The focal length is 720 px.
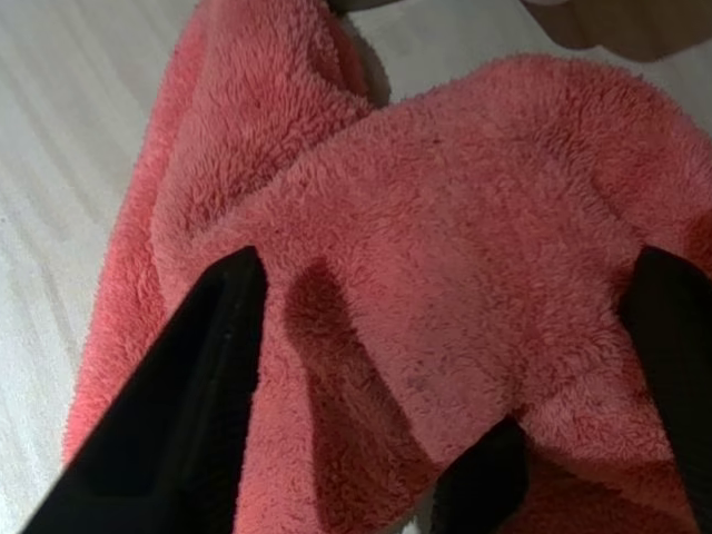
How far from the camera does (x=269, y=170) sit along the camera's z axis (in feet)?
0.54

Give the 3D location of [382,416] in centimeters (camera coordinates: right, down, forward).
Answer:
(0.5, 2.7, 12.8)

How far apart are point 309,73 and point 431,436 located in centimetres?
9.3

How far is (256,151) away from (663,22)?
0.12 m

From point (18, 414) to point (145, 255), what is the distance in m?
0.07

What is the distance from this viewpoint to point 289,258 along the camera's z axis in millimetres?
138

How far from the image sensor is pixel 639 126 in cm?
13.4

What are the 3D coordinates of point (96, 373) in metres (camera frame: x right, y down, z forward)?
(-0.067, 0.028, 0.187)

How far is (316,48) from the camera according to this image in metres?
0.18

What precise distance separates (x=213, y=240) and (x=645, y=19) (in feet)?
0.45

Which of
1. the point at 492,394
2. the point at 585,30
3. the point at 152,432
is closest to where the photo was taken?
the point at 152,432

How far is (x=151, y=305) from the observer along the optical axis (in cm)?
18.6

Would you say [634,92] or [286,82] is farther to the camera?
[286,82]

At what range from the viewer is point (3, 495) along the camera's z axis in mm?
208

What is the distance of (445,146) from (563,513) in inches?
3.72

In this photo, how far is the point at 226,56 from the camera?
7.03 inches

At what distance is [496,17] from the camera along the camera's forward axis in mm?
209

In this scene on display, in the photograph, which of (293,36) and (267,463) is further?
(293,36)

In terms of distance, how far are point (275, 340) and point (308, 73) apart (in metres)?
0.07

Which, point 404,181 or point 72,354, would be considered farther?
point 72,354

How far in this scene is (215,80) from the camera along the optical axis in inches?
7.00

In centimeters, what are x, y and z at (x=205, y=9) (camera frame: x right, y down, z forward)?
(-4.0, -6.8, 19.4)

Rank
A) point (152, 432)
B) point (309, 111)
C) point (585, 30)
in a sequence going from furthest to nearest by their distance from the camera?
point (585, 30) > point (309, 111) > point (152, 432)
